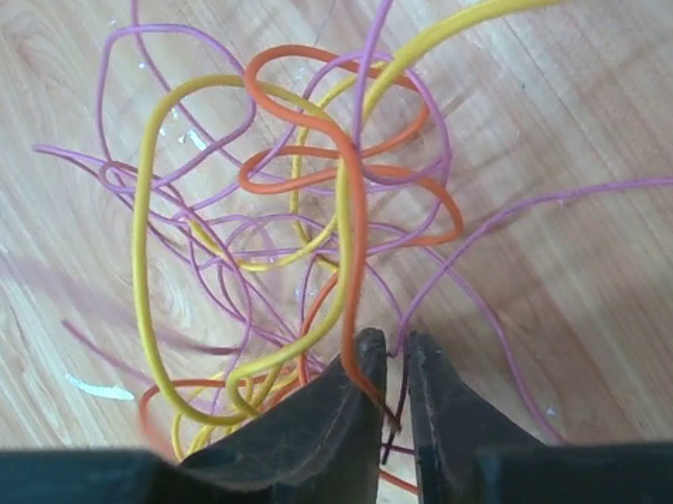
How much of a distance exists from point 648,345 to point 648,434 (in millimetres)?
21

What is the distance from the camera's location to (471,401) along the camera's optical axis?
93 mm

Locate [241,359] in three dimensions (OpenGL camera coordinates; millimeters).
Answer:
(-28, -32, -186)

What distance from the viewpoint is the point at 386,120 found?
14.0 centimetres

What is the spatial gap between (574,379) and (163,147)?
12.7cm

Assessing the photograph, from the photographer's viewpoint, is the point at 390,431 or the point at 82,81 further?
the point at 82,81

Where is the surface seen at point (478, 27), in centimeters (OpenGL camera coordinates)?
(3.0, 4.6, -12.4)

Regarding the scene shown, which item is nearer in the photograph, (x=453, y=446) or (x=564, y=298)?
(x=453, y=446)

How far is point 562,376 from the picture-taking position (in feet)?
0.43

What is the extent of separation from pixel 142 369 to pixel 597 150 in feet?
0.53

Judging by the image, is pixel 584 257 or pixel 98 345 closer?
pixel 584 257

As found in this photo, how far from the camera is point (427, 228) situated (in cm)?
14.1

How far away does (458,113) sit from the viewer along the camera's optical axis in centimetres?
13.0

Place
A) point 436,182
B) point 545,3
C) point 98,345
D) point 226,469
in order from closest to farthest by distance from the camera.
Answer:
1. point 226,469
2. point 545,3
3. point 436,182
4. point 98,345

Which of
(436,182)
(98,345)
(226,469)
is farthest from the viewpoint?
(98,345)

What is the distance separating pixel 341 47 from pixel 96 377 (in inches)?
5.98

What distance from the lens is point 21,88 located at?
0.21 meters

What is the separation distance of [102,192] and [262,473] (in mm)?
154

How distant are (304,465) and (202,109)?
121mm

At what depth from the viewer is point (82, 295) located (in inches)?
8.62

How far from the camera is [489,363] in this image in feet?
0.46

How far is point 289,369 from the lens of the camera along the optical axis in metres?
0.17

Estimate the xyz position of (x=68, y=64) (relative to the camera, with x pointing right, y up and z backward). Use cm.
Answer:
(-7.8, 5.5, -19.3)
